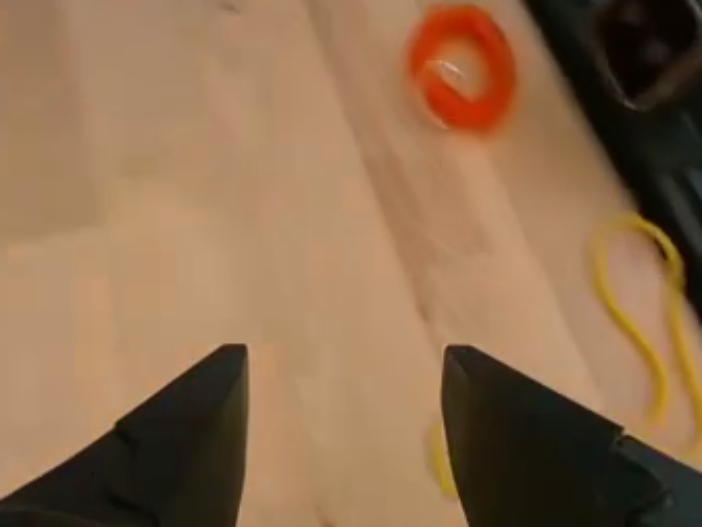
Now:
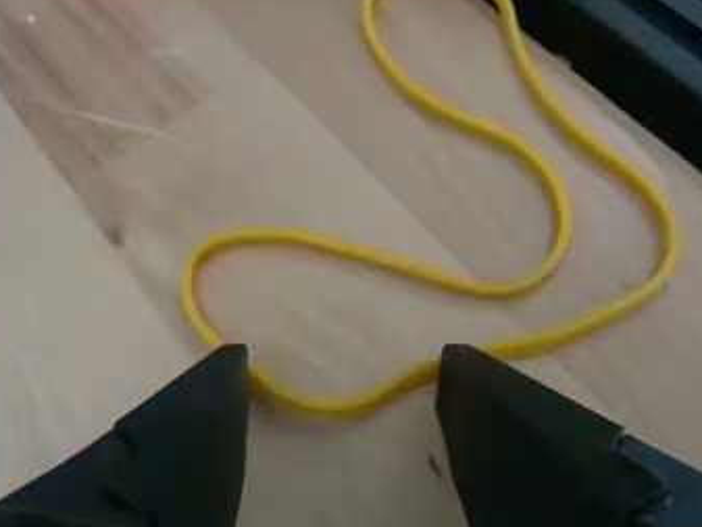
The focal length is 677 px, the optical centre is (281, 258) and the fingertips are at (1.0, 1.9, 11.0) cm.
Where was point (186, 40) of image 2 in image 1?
[489, 210]
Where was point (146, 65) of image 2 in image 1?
[463, 215]
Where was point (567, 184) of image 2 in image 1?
[670, 390]
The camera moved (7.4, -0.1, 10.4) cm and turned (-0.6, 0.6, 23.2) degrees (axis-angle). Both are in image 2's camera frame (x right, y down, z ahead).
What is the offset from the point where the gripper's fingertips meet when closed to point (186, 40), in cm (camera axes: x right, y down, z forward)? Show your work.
Same point in image 1: (489, 210)
Lens distortion: small
Without the rotation = (489, 210) rotated by (0.6, -0.6, -23.2) degrees = (445, 127)
Shift in x = 445 - 186 = 259 px
Pixels from centre = 445 - 281 = 164 px
Depth = (focal length * move right - pixels from centre * move ahead) / shift = (677 * 7.4 - 164 * 10.4) / 259 = (5009.8 - 1705.6) / 259 = 3304.2 / 259 = 12.8 cm
Right of the camera = (x - centre x) * depth / focal length = (186 - 281) * 12.8 / 677 = -1.8 cm
Down from the camera = (y - centre y) * depth / focal length = (40 - 258) * 12.8 / 677 = -4.1 cm
From the fingertips = (right, down, depth) - fingertips = (-1.8, -4.1, 12.8) - (1.0, 1.9, 11.0) = (-2.8, -6.0, 1.8) cm
Between the fingers? no
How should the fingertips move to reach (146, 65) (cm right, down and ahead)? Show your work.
Same point in image 1: (463, 215)
Lens distortion: small
Without the rotation = (463, 215) rotated by (0.6, -0.6, -23.2) degrees = (423, 141)
Shift in x = 423 - 146 = 277 px
Pixels from centre = 423 - 281 = 142 px
Depth = (focal length * move right - pixels from centre * move ahead) / shift = (677 * 7.4 - 142 * 10.4) / 277 = (5009.8 - 1476.8) / 277 = 3533 / 277 = 12.8 cm
Right of the camera = (x - centre x) * depth / focal length = (146 - 281) * 12.8 / 677 = -2.6 cm
Down from the camera = (y - centre y) * depth / focal length = (65 - 258) * 12.8 / 677 = -3.6 cm
From the fingertips = (right, down, depth) - fingertips = (-2.6, -3.6, 12.8) - (1.0, 1.9, 11.0) = (-3.6, -5.5, 1.8) cm
Between the fingers? no
